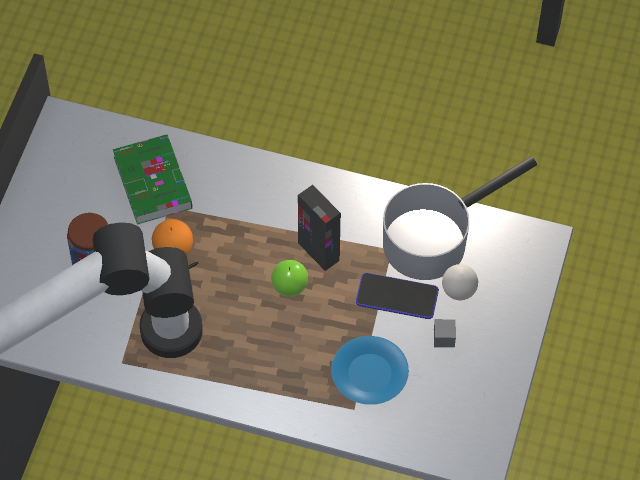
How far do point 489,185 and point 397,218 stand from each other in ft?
0.68

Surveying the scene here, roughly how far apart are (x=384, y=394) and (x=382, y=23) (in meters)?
1.85

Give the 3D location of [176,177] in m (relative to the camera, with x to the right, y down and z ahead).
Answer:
(-0.290, -0.126, 4.265)

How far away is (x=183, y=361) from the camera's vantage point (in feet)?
13.40

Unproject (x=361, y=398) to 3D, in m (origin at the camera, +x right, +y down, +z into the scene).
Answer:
(0.079, 0.303, 4.030)

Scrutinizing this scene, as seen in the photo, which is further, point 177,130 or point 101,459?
point 101,459

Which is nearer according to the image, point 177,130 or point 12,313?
point 12,313

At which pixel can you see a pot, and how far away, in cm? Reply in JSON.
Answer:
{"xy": [433, 225], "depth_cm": 423.9}

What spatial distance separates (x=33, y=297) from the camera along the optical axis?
379.4cm

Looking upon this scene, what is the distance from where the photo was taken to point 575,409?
5.08 m

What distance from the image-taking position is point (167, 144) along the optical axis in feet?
14.13

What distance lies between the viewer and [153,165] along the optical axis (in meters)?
4.28

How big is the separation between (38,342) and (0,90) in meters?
1.59

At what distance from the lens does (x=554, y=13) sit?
550.3 cm

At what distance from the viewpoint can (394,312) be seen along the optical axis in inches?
162.90

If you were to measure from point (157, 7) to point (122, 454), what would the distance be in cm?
132.2

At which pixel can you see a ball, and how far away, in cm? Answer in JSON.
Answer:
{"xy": [460, 282], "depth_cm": 410.1}

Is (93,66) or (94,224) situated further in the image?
(93,66)

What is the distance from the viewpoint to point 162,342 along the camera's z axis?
4.07 m
